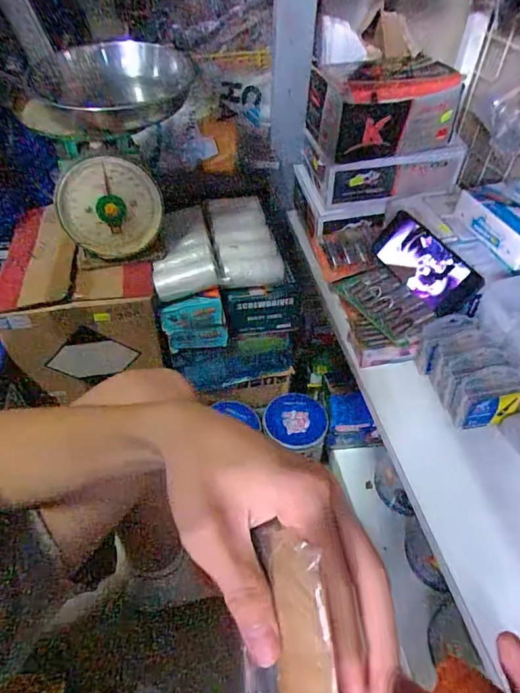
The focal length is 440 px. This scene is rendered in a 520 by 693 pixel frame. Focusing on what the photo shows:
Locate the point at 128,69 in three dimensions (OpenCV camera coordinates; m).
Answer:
(-0.184, -0.386, 0.608)

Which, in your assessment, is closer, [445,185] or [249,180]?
[445,185]

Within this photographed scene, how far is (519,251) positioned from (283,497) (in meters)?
0.496

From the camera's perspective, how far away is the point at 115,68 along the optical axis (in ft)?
1.964

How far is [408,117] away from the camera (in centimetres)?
61.1

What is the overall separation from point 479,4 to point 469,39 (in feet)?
0.210

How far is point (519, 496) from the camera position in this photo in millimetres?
564

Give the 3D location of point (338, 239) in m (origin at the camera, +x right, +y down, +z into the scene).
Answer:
(0.125, -0.172, 0.697)

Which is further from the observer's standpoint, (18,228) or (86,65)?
(18,228)

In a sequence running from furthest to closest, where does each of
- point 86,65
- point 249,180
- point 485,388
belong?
point 249,180 → point 86,65 → point 485,388

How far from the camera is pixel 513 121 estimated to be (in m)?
0.547

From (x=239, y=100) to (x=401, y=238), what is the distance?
0.408 metres

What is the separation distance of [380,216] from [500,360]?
1.035 feet

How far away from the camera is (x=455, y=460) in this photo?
60.4cm

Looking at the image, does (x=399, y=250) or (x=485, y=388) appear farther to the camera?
(x=399, y=250)

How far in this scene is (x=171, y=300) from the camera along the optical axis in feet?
2.110

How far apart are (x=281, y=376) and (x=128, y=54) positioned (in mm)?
537

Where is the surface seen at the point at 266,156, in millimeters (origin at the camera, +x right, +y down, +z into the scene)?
(11, -338, 776)

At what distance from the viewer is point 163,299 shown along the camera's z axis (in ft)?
2.105

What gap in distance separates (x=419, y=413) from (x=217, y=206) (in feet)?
1.577

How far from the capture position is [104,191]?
1.926 ft

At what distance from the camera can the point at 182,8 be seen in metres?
0.916

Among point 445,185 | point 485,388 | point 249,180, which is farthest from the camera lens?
point 249,180
